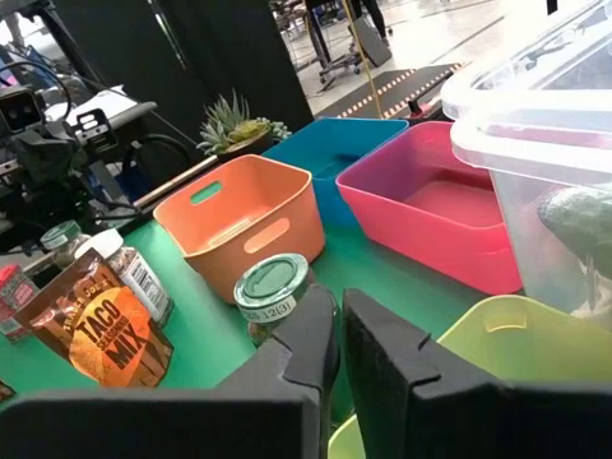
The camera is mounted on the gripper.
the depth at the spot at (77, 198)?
65.8 centimeters.
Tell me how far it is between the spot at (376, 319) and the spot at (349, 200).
32.0 centimeters.
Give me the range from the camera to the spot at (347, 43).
574.6 centimeters.
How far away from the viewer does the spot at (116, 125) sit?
108.9 centimeters.
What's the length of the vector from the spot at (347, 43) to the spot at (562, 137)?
617.0 centimeters.
